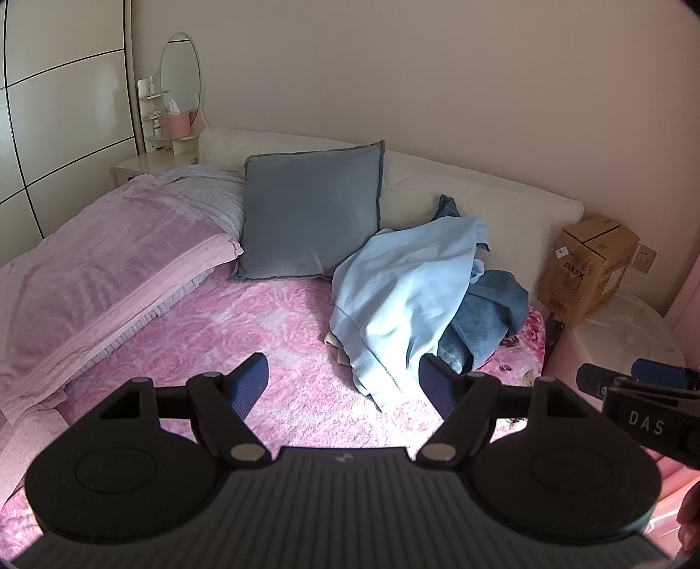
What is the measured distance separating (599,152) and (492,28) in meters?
0.497

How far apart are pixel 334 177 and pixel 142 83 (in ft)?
5.330

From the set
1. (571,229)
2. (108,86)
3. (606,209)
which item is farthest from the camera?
(108,86)

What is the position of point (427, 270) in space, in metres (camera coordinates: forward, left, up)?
(0.682, -0.180, 0.021)

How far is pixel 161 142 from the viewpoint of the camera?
1.672 m

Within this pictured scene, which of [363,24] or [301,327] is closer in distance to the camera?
[301,327]

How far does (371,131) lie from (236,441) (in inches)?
45.89

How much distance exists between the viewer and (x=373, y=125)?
105.8cm

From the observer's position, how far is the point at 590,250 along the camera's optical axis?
610 millimetres

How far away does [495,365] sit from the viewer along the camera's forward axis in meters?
0.664

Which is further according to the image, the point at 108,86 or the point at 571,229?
the point at 108,86

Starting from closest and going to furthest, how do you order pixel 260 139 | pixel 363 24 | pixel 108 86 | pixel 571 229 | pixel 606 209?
pixel 571 229, pixel 606 209, pixel 363 24, pixel 260 139, pixel 108 86

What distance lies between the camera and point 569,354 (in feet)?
2.365

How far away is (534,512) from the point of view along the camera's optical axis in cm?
3.8

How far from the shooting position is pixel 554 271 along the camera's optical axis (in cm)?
73.6

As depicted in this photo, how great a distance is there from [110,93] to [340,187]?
6.225 ft

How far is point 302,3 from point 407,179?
847 mm

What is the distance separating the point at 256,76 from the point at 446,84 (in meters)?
0.814

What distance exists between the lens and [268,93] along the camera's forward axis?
1190 millimetres

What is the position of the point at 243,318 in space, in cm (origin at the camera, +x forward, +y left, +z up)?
(77.3, 24.7, -9.4)

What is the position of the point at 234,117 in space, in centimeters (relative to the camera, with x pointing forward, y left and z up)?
(133.9, 51.6, 77.1)

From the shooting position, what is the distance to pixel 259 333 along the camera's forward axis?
2.419ft
